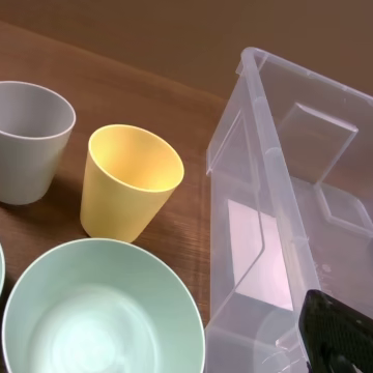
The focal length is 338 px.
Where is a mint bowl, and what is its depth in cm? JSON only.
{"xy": [103, 311], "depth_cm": 24.6}
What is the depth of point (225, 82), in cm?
59.4
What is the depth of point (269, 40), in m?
0.544
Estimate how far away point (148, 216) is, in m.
0.262
